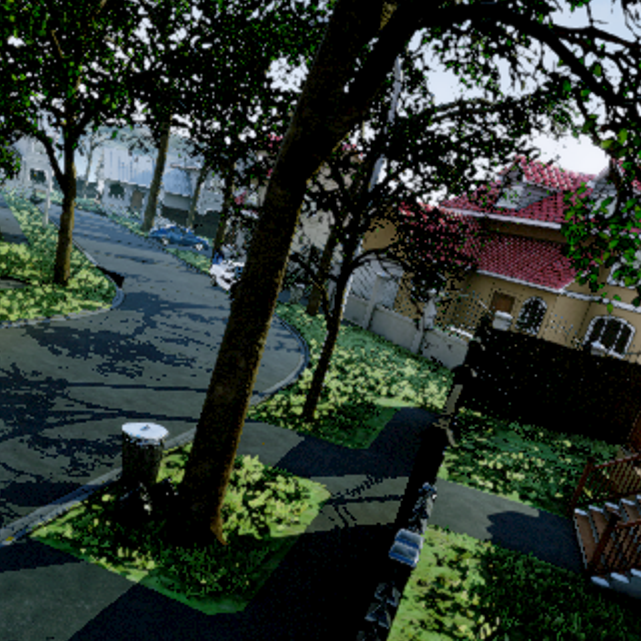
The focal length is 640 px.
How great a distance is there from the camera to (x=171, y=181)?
70.6 meters

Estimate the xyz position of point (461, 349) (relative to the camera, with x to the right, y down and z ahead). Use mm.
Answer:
(5003, 1234, 24911)

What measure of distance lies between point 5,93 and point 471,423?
43.2ft

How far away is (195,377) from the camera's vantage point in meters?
15.6

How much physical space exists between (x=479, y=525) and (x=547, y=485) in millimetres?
3591

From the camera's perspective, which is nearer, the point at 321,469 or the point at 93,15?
the point at 321,469

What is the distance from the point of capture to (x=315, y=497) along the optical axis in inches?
403

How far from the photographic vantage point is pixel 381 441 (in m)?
14.1

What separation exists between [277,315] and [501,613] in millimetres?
20800

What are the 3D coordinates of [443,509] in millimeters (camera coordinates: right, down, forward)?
(2039, 3285, 11150)

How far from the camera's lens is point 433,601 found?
317 inches

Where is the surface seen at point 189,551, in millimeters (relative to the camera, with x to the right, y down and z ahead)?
(-1638, 2901, 7574)

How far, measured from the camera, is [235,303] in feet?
24.6

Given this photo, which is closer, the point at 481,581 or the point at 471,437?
the point at 481,581

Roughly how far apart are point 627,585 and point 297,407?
7.41m

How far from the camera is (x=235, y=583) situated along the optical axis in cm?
719

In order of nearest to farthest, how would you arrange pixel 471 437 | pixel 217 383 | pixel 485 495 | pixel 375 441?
pixel 217 383
pixel 485 495
pixel 375 441
pixel 471 437

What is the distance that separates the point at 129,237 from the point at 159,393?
36071mm

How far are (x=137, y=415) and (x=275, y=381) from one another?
19.0 feet

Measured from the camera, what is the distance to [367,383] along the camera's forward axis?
767 inches

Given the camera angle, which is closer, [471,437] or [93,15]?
[471,437]

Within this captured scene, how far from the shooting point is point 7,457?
345 inches

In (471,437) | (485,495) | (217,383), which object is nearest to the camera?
(217,383)
